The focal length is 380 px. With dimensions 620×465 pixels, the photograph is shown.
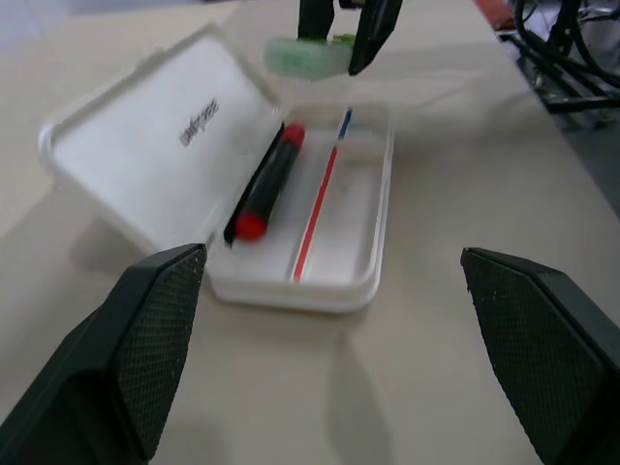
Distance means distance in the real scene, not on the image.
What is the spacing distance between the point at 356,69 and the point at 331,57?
22 mm

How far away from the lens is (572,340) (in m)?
0.062

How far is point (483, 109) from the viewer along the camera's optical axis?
0.314 meters

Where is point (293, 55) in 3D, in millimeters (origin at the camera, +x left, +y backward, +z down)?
(8, -180, -84)

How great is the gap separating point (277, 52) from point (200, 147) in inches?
3.29

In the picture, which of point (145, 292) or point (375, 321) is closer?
point (145, 292)

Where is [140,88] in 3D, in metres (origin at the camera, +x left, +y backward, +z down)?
(0.096, -0.215, -0.082)

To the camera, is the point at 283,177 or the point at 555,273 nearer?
the point at 555,273

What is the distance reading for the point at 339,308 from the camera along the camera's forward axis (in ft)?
0.588

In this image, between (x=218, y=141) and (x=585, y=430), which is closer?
(x=585, y=430)

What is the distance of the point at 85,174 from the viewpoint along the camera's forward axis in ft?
0.560

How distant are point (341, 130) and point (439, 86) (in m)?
0.122

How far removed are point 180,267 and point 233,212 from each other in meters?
0.145

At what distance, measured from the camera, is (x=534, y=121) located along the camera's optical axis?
0.294 m

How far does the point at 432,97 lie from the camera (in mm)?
339

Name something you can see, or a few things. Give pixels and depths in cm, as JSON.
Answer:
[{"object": "red marker", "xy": [263, 184], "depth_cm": 24.4}]

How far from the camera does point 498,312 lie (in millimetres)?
85

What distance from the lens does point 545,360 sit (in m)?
0.068
